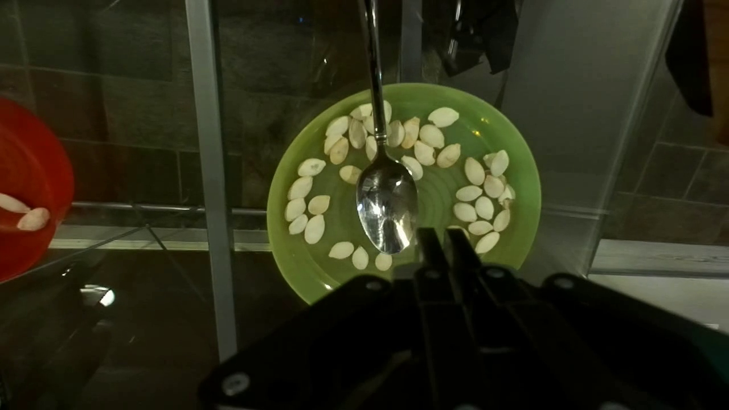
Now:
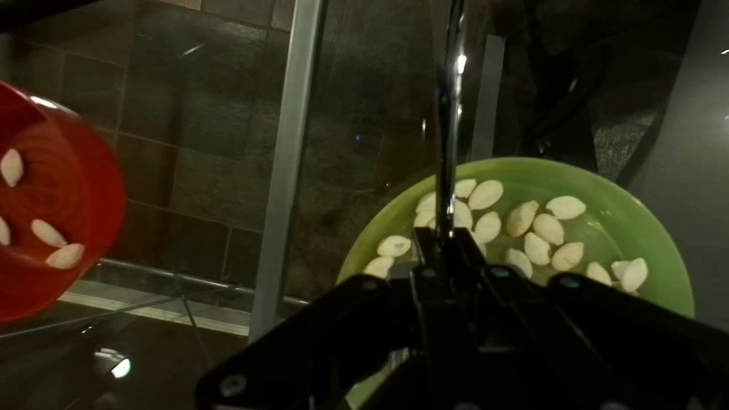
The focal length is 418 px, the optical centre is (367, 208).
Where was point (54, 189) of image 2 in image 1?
[1, 163]
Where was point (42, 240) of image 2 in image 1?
[6, 209]
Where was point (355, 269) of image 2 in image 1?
[282, 191]
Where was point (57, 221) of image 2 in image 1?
[15, 191]
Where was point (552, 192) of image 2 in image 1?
[432, 105]
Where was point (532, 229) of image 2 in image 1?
[418, 138]
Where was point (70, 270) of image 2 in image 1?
[41, 230]
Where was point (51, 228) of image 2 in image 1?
[11, 198]
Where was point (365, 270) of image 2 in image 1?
[291, 190]
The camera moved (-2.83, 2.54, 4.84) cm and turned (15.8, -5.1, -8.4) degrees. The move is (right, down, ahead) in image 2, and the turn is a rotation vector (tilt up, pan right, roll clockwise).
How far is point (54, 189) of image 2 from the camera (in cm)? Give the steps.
In image 1: (1, 163)
Lens distortion: small
Corrected for the turn = (1, 163) rotated by (-15.8, 5.1, 8.4) degrees = (66, 231)
Shift in y = 231 − 189 = 42 px
Pixels from centre = 231 − 208 = 23 px
Depth = (focal length × move down − pixels from centre × move ahead) / shift = (418 × 2.54 − 23 × 4.84) / 42 = (1061.72 − 111.32) / 42 = 950.4 / 42 = 22.6 cm
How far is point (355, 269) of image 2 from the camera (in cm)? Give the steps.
In image 1: (282, 191)
Lens distortion: small
Corrected for the turn = (282, 191) rotated by (-15.8, 5.1, 8.4) degrees = (314, 297)
Shift in x = 314 − 355 = -41 px
Pixels from centre = 314 − 367 = -53 px
Depth = (focal length × move right − pixels from centre × move ahead) / shift = (418 × (-2.83) − (-53) × 4.84) / (-41) = (-1182.94 − (-256.52)) / (-41) = -926.42 / (-41) = 22.6 cm
